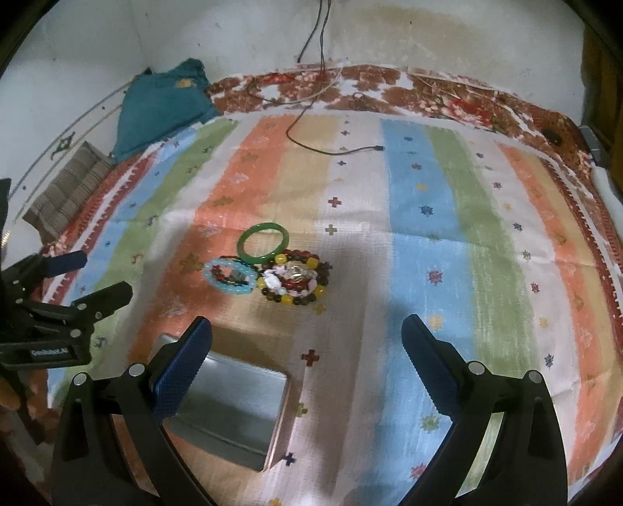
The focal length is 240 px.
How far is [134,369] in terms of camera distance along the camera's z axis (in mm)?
64

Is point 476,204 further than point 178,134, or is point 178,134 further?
point 178,134

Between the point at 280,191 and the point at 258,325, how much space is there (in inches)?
8.81

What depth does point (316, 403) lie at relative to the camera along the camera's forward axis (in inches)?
8.05

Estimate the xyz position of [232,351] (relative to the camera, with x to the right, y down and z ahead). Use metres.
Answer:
(-0.088, 0.109, 0.245)

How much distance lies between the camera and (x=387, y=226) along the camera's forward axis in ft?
1.04

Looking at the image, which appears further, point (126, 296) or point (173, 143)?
point (173, 143)

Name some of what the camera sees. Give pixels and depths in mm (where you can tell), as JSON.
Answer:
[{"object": "teal cloth", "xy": [163, 109], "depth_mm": 598}, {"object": "woven brown mat", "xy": [66, 190]}, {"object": "striped cloth", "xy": [420, 233], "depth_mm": 305}, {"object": "black cable", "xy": [332, 153]}, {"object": "light blue bead bracelet", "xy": [231, 277]}, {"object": "green bangle", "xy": [263, 242]}]

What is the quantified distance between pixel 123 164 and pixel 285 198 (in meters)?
0.64

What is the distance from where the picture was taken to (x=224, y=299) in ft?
0.93

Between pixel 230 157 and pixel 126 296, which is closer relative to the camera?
pixel 126 296

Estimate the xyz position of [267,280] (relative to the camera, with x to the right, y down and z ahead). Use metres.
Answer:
(-0.051, 0.030, 0.280)

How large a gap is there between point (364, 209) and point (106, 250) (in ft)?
1.65

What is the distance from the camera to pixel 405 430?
0.17m

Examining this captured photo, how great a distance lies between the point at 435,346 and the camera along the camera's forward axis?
0.08 meters

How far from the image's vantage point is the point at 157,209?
397 millimetres

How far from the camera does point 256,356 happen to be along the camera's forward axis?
0.24 meters

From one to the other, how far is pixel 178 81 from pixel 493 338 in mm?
1225
